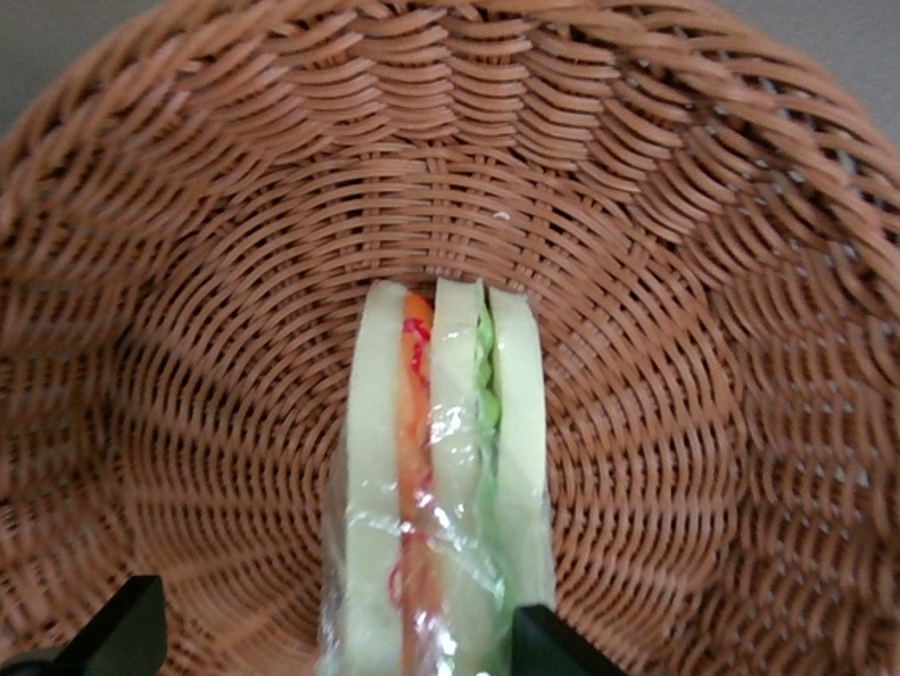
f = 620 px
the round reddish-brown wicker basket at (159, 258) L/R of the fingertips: left
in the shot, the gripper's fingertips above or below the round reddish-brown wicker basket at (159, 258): below
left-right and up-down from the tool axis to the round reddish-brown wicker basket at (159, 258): left by 63 mm, up by 88 mm
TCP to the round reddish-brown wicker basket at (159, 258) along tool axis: 49 mm
